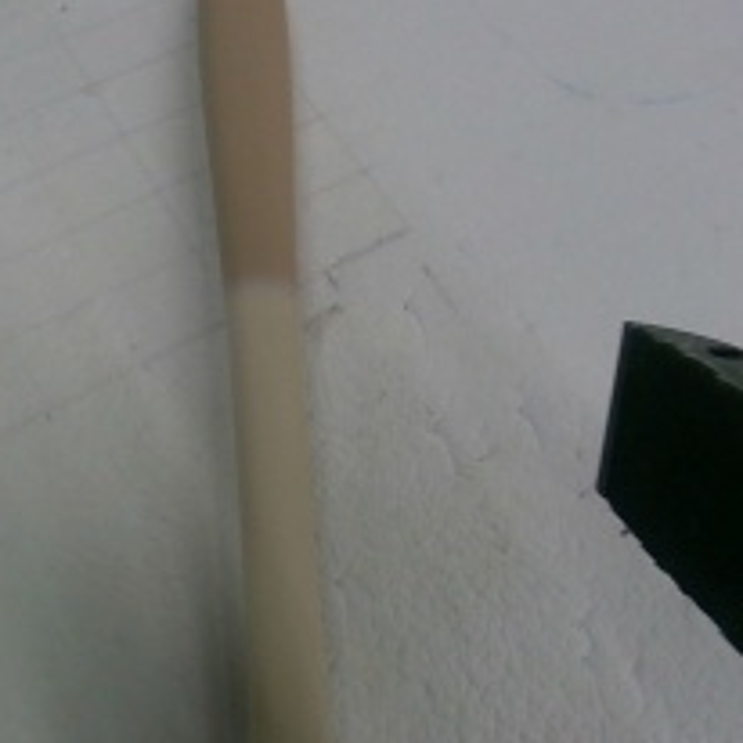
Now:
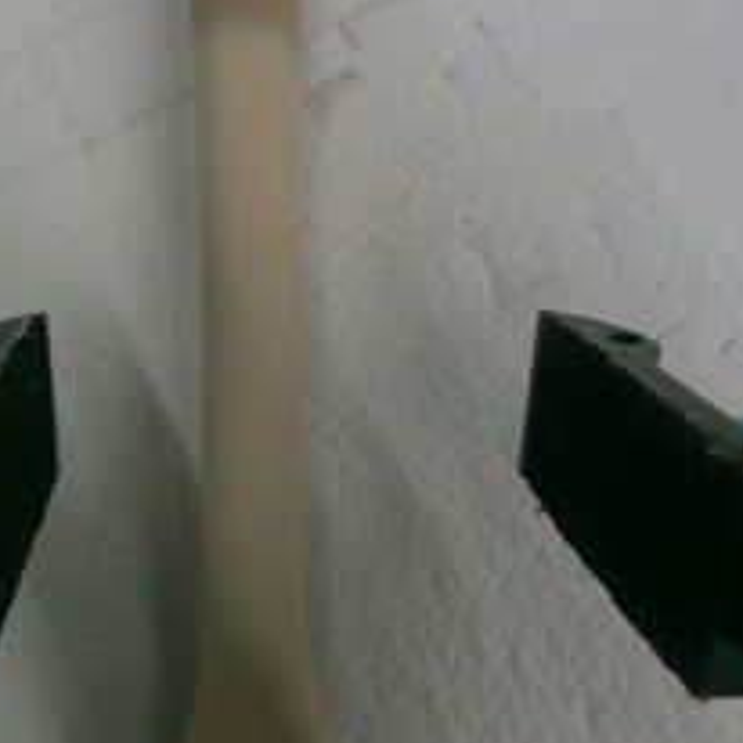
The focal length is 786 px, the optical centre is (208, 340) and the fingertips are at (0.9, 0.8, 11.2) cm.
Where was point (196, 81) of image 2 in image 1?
[226, 311]
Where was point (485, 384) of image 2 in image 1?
[453, 533]
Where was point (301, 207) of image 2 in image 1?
[306, 405]
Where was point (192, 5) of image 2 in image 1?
[219, 262]
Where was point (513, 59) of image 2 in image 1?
[453, 294]
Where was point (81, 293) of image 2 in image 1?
[145, 473]
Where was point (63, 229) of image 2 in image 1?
[127, 426]
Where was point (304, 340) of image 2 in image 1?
[312, 503]
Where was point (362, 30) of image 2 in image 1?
[342, 277]
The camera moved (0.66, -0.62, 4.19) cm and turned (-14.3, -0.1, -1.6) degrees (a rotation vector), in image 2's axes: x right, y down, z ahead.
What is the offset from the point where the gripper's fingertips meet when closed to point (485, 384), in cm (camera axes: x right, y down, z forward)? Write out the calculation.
In image 1: (453, 533)
Lens distortion: small
Corrected for the turn = (453, 533) rotated by (14.3, 0.1, 1.6) degrees = (445, 340)
Disparity in y = 340 - 384 = -44 px
Pixels from centre = 340 - 340 = 0 px
Depth = (focal length * move down - pixels from centre * move ahead) / disparity = (786 * (-0.62) - 0 * 4.19) / (-44) = (-487.32 - 0) / (-44) = -487.32 / (-44) = 11.1 cm
Right of the camera = (x - centre x) * depth / focal length = (485 - 208) * 11.1 / 786 = 3.9 cm
Down from the camera = (y - centre y) * depth / focal length = (384 - 340) * 11.1 / 786 = 0.6 cm
From the fingertips = (right, down, depth) - fingertips = (3.9, 0.6, 11.1) - (0.9, 0.8, 11.2) = (3.0, -0.2, -0.1) cm
Is that point where the fingertips would close? maybe
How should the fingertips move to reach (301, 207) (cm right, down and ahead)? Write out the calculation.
In image 1: (306, 405)
Lens distortion: small
Corrected for the turn = (306, 405) rotated by (14.3, 0.1, 1.6) degrees = (309, 210)
Disparity in x = 309 - 301 = 8 px, too small to triangulate
Depth by eye ~ 12.5 cm
Right of the camera = (x - centre x) * depth / focal length = (301 - 208) * 12.5 / 786 = 1.5 cm
Down from the camera = (y - centre y) * depth / focal length = (207 - 340) * 12.5 / 786 = -2.1 cm
From the fingertips = (right, down, depth) - fingertips = (1.5, -2.1, 12.5) - (0.9, 0.8, 11.2) = (0.6, -2.9, 1.3) cm
Is that point where the fingertips would close? no
